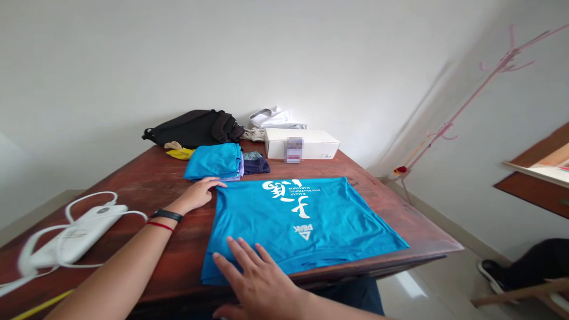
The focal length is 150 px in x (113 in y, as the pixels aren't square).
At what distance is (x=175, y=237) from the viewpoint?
1.149 feet

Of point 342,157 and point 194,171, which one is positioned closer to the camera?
point 194,171

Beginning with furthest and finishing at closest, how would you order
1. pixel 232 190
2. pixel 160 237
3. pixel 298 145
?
pixel 298 145, pixel 232 190, pixel 160 237

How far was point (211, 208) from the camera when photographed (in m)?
0.440

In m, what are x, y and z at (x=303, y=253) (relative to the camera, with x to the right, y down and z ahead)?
(0.041, 0.267, 0.345)

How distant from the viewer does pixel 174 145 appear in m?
0.645

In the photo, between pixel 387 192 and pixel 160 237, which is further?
pixel 387 192

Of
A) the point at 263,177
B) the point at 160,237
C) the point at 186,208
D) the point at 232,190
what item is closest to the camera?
the point at 160,237

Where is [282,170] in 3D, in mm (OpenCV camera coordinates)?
(-7, 57, 637)

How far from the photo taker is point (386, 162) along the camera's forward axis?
1677mm

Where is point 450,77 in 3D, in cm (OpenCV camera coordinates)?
(118.4, -77.3, 104.6)

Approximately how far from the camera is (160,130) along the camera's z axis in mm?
698

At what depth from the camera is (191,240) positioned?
1.160 ft

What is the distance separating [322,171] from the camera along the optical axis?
0.666 meters

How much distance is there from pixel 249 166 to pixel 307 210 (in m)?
0.308

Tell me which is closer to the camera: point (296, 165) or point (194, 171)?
point (194, 171)

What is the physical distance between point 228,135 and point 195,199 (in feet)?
1.382

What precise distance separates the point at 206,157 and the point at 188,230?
0.308m

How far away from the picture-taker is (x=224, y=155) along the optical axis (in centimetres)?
58.5

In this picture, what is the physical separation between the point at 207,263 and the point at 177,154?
547 millimetres

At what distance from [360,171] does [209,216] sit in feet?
2.104

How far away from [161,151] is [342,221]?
813 millimetres

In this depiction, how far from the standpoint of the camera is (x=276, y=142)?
0.669m
